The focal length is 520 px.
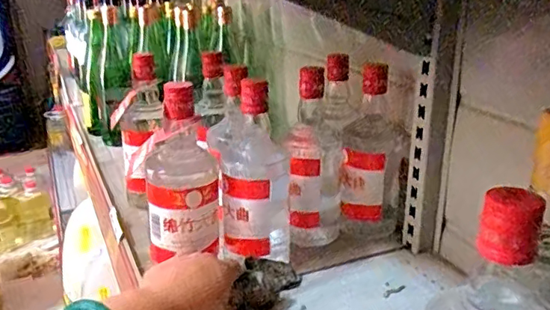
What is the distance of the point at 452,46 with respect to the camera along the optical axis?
0.55 metres

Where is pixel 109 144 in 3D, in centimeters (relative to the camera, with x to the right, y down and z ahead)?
(-32.8, -2.1, 103.2)

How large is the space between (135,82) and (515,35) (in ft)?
1.56

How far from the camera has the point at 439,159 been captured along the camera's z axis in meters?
0.61

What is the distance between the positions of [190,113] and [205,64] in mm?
242

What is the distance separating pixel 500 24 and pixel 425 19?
7.4cm

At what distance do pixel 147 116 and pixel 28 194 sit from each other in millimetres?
1195

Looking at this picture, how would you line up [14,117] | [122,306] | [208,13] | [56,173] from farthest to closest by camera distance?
[14,117], [56,173], [208,13], [122,306]

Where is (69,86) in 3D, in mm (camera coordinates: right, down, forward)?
(-631, -210, 1599)

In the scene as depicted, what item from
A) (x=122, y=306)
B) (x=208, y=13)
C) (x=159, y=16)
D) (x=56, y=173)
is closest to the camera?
(x=122, y=306)

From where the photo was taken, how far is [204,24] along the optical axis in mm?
1132

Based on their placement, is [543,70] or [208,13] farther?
[208,13]

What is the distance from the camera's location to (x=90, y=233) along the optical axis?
100.3 centimetres

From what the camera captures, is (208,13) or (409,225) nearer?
(409,225)

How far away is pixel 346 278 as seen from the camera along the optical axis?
1.925 feet

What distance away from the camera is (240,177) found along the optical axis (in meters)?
0.56

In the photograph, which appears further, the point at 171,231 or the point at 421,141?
the point at 421,141

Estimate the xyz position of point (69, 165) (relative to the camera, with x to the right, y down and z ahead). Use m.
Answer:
(-0.761, 0.040, 1.922)

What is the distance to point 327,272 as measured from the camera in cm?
59.7

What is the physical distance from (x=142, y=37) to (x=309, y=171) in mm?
577

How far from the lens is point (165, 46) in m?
1.06

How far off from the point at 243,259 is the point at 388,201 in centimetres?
21.2

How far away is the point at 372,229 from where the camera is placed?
2.208ft
